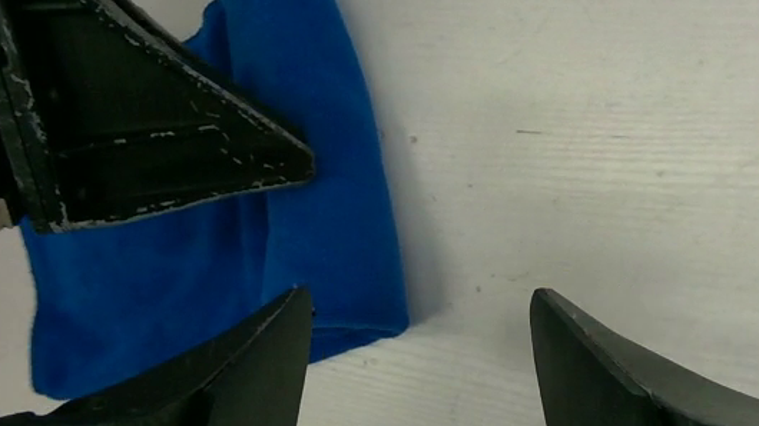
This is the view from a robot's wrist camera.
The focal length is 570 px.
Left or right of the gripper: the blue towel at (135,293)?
left
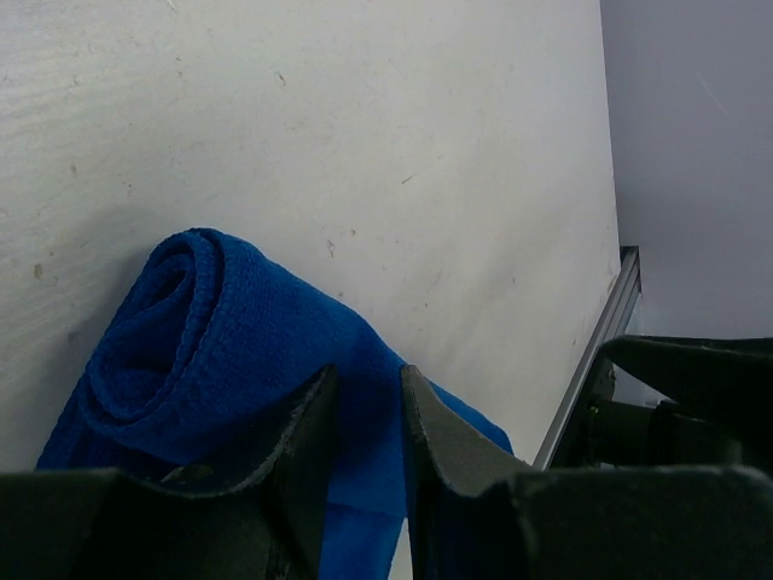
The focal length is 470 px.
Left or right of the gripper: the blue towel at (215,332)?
left
